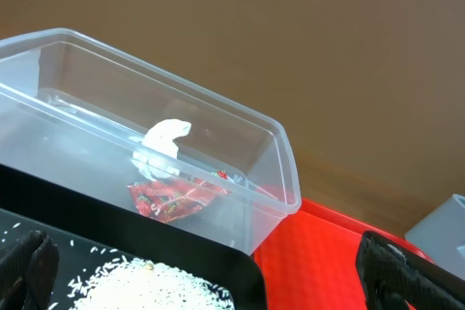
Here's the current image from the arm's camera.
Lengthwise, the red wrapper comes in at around 7.3 cm.
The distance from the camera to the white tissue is 38.0 cm.
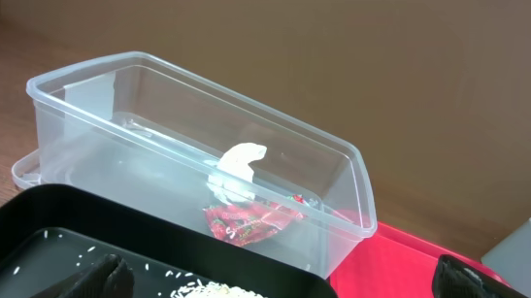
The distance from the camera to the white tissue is 38.0 cm.
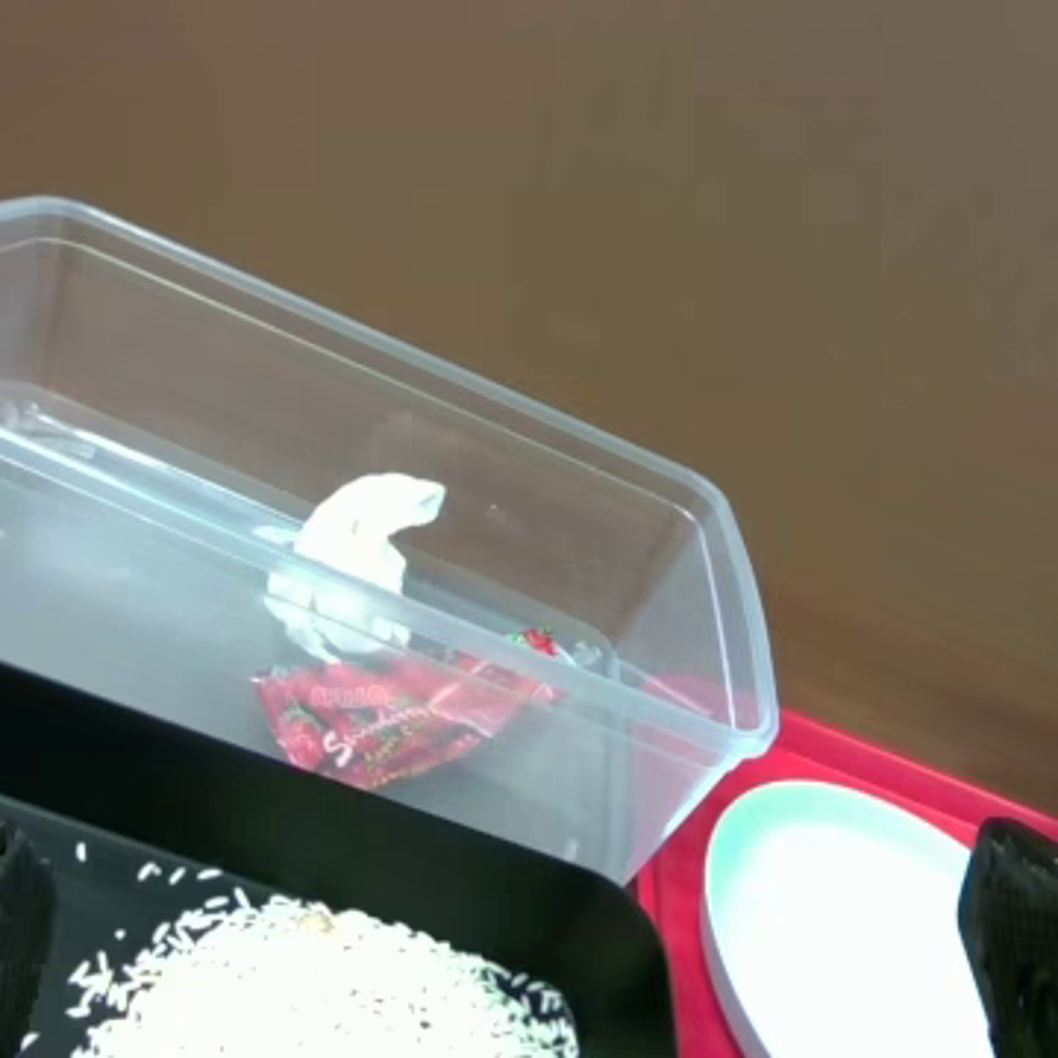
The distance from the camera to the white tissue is 37.8 cm.
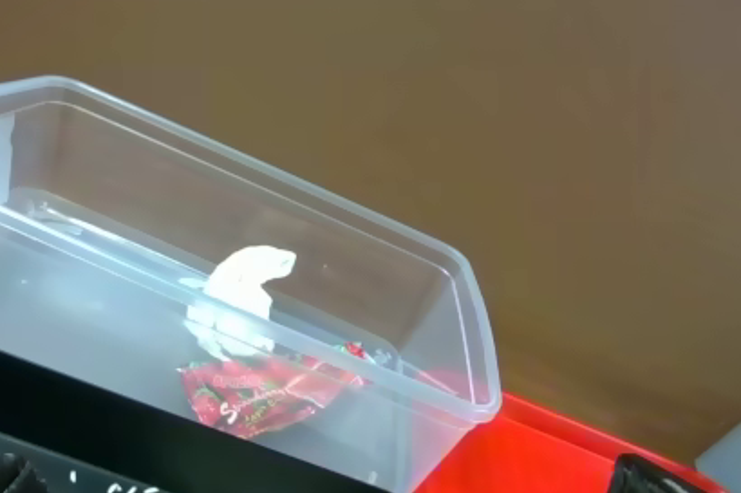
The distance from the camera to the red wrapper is 27.6 cm.
